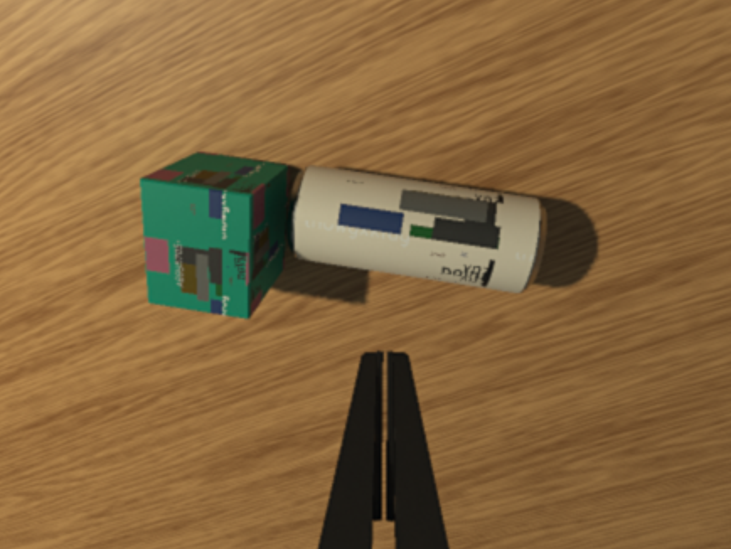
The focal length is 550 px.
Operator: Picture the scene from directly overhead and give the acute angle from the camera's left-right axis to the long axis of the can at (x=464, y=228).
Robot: approx. 7 deg
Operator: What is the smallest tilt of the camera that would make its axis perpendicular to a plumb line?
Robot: approx. 66 deg
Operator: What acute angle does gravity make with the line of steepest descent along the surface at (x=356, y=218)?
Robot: approx. 69 deg
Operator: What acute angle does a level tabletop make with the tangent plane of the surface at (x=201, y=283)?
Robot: approx. 0 deg
